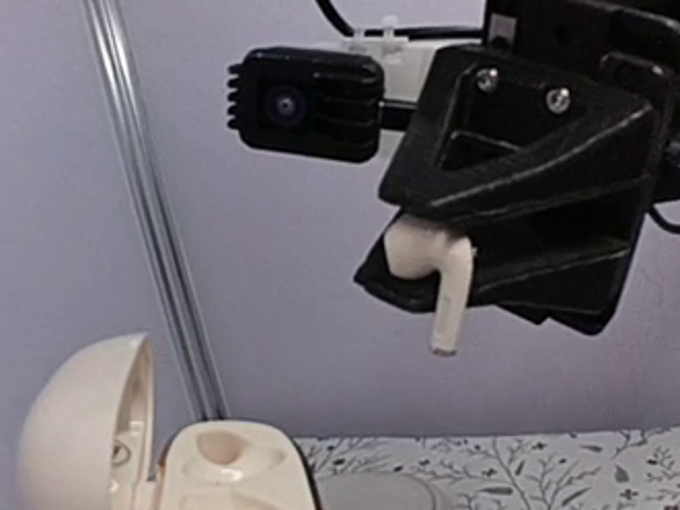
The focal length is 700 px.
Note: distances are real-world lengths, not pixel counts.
| the spot at pixel (580,381)–the spot at pixel (654,474) distance | 17 cm |
| the spot at pixel (179,212) camera depth | 87 cm |
| further back: the spot at pixel (588,68) or the spot at pixel (196,249) | The spot at pixel (196,249) |
| the spot at pixel (155,192)-the spot at pixel (506,237) closer to camera | The spot at pixel (506,237) |
| farther object (the spot at pixel (654,474) | the spot at pixel (580,381)) | The spot at pixel (580,381) |
| Euclidean the spot at pixel (196,249)–the spot at pixel (179,212) | 5 cm |
